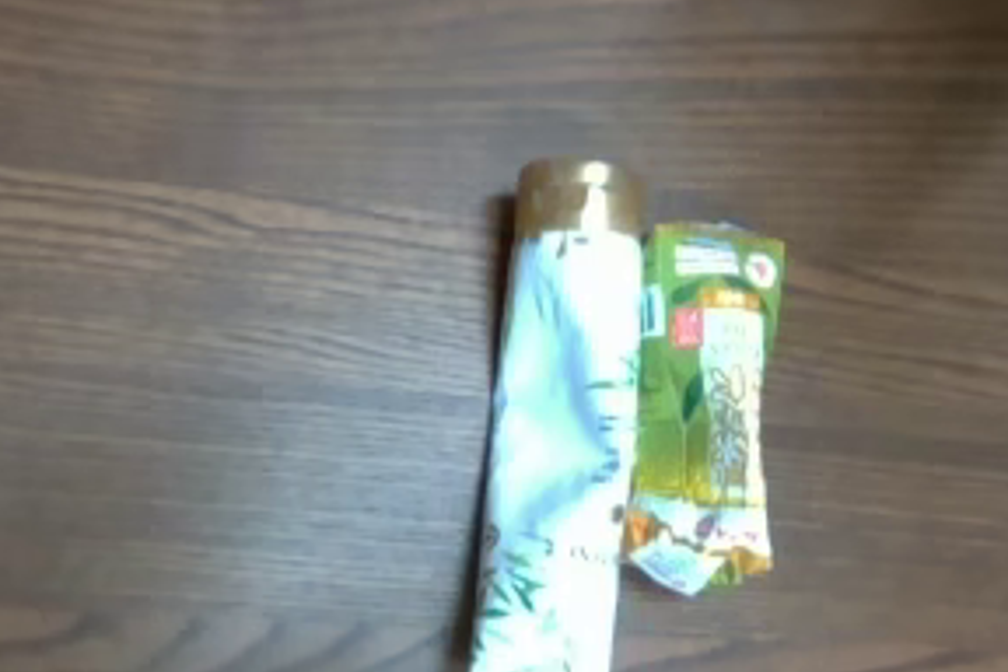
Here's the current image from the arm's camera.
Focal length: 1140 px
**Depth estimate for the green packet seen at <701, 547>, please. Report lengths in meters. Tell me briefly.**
The green packet seen at <701, 547> appears at a camera distance of 0.419 meters.

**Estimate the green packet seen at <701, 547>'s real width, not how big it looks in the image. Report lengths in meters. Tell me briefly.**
The physical width of the green packet seen at <701, 547> comes out to 0.044 meters.

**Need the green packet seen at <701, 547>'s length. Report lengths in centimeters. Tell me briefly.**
At full length, the green packet seen at <701, 547> measures close to 14.0 centimeters.

